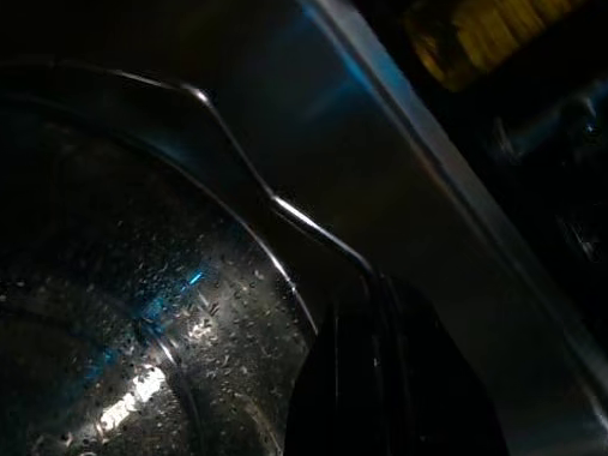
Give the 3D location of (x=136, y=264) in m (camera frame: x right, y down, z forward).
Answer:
(-0.053, 0.011, 0.158)

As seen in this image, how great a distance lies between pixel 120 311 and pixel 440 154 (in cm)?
25.2

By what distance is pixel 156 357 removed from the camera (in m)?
0.160

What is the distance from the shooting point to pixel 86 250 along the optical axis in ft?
0.508

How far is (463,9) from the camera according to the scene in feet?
1.092

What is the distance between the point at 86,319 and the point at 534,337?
12.23 inches

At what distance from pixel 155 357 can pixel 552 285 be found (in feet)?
0.966

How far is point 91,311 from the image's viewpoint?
0.159m

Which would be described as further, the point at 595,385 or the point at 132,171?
the point at 595,385

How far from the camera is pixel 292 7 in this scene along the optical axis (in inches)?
12.41

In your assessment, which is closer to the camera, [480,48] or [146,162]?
[146,162]

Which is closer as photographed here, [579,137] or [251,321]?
[251,321]

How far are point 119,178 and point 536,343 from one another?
0.319 m

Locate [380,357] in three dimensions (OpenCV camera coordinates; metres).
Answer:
(0.012, 0.020, 0.076)

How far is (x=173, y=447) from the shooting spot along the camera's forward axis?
0.160 metres

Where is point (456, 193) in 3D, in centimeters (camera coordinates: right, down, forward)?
(11.0, -2.5, 34.6)

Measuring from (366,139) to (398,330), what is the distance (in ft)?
0.918

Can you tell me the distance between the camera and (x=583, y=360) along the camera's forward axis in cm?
34.7

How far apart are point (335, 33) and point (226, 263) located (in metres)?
0.220

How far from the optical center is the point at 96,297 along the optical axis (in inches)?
6.23

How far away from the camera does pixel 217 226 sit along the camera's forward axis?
163 millimetres
